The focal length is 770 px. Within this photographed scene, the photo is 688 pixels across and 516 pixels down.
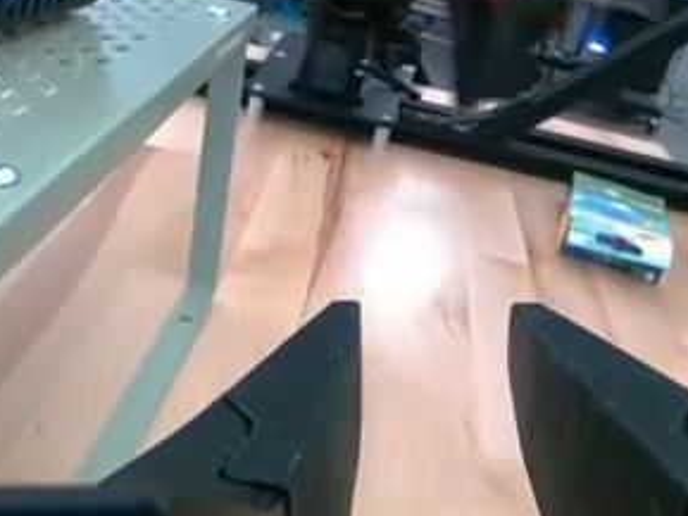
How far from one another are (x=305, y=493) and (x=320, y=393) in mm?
13

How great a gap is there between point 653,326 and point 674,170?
278 millimetres

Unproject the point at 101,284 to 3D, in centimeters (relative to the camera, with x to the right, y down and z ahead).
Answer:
(-12.3, 1.3, 39.6)

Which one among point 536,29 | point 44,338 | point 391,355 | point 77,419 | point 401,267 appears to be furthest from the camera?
point 401,267

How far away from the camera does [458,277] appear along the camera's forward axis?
1.569 feet

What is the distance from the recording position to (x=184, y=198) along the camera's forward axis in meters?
0.491

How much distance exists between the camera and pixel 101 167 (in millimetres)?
187

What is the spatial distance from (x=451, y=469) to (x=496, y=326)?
123 mm

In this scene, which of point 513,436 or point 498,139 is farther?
point 498,139

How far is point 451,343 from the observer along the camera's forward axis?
416 millimetres

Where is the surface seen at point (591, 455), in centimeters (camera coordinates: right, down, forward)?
(2.5, 1.9, 7.7)

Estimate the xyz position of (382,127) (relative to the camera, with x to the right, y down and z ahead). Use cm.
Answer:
(3.2, -10.9, 63.5)

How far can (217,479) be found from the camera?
0.062 m

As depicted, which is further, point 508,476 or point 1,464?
point 508,476

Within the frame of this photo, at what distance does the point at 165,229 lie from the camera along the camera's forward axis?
454 millimetres

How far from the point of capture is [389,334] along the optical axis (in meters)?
0.410

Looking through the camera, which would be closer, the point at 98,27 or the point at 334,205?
the point at 98,27

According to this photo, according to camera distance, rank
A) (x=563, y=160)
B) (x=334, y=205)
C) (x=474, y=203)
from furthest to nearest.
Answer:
(x=563, y=160)
(x=474, y=203)
(x=334, y=205)

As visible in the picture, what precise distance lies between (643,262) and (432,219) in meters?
0.146

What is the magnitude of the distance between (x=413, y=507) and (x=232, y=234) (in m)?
0.216

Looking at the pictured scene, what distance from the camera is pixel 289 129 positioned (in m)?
0.627

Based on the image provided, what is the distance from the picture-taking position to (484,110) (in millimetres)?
677

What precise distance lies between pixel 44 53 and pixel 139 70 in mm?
27
